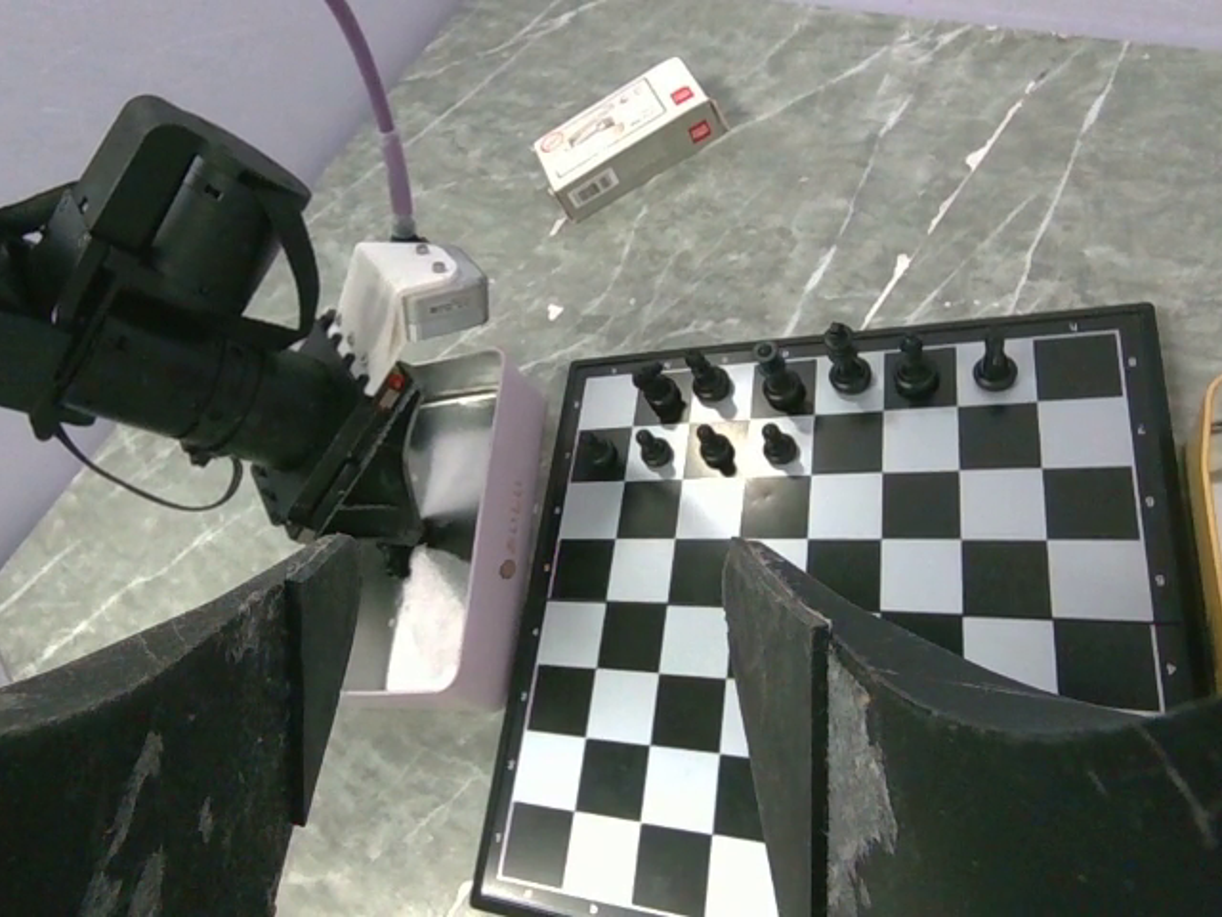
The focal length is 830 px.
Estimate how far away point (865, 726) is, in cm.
7.6
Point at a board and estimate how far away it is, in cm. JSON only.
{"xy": [976, 507], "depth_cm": 34.7}
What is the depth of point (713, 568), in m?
0.386
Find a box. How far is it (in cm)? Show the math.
Position in the image: (655, 123)
Edges: (548, 187), (703, 92)
Apparent span = sqrt((703 - 548)^2 + (187 - 92)^2) = 182 px
Physical span ≈ 11.1 cm
Distance from the camera = focal length * physical span / apparent span = 830 * 11.1 / 182 = 50.6 cm
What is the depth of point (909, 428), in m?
0.375
